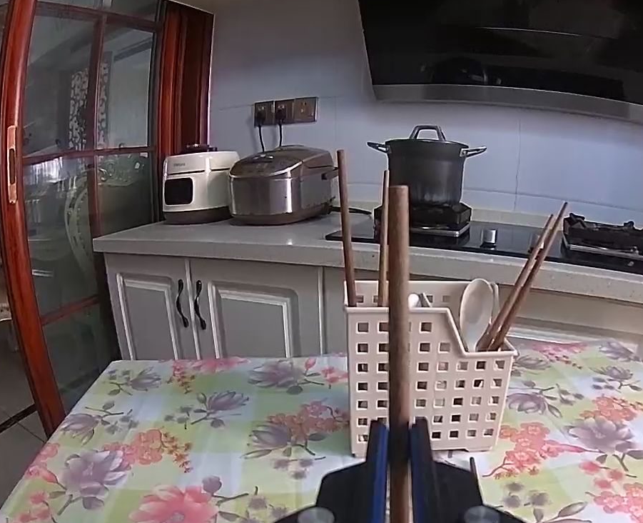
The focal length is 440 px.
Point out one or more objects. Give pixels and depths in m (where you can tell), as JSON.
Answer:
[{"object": "brown chopstick", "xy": [400, 356]}, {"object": "table", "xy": [152, 464], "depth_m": 0.374}, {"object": "rice cooker", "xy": [280, 196], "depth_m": 1.199}, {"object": "pot", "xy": [428, 167], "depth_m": 1.003}, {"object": "white spoon", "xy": [477, 303], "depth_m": 0.411}]

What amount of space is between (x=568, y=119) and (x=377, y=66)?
59.2 cm

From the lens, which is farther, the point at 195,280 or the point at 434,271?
the point at 195,280

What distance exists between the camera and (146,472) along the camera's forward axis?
1.179 feet

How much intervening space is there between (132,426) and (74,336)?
114.4 cm

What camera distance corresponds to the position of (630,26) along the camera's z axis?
2.660 ft

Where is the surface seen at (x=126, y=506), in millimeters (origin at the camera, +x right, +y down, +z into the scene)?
(-179, 199, 311)

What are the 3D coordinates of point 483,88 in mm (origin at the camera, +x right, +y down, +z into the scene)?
(438, -509, 1136)

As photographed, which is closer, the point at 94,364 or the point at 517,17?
the point at 517,17

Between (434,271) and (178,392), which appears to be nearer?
(178,392)

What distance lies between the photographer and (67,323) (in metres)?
1.33

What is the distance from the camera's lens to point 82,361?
1.40 metres

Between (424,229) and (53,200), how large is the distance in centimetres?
116.0

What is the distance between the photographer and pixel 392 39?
3.750 feet

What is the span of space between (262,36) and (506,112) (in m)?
0.93

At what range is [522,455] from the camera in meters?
0.36

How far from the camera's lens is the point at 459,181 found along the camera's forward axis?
1038 millimetres

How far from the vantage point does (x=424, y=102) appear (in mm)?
1316
